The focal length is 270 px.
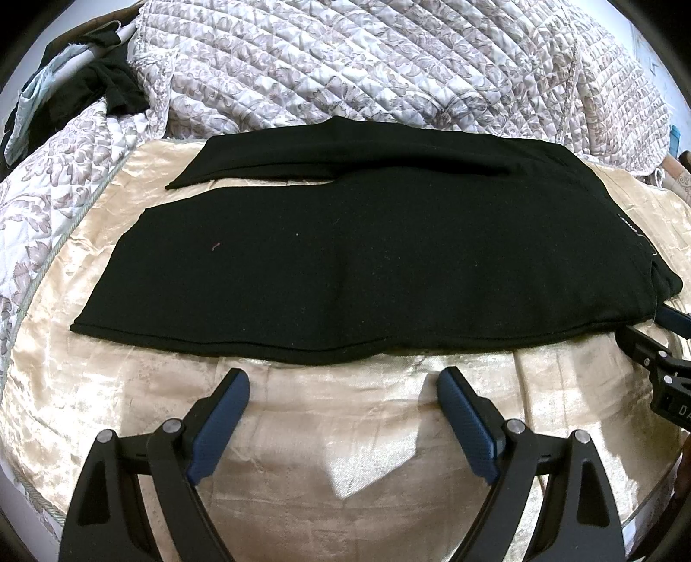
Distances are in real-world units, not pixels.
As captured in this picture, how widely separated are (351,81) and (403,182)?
23.2 cm

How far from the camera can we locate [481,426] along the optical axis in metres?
0.069

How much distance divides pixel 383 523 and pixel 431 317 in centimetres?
9.2

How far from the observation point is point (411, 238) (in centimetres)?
15.4

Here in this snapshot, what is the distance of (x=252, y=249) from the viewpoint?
6.39 inches

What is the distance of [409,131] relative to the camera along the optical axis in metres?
0.271

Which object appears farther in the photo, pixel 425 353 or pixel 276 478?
pixel 425 353

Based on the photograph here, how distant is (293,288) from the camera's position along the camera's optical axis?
0.141 m

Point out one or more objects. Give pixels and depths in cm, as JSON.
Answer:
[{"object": "shiny beige cover", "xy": [337, 437], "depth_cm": 9.3}, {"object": "quilted floral blanket", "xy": [389, 69], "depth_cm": 27.9}]

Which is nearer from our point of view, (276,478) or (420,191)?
(276,478)

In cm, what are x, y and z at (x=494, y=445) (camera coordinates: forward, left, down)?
(6.0, -4.6, 4.4)

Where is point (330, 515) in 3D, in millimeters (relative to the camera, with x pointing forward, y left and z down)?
(72, 4, 79)

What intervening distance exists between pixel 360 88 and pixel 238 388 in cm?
39.5

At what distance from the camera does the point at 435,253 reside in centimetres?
14.4

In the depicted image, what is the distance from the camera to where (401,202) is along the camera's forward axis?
18.0 cm

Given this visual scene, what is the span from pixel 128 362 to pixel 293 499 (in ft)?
0.367

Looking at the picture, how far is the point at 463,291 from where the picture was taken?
0.417ft
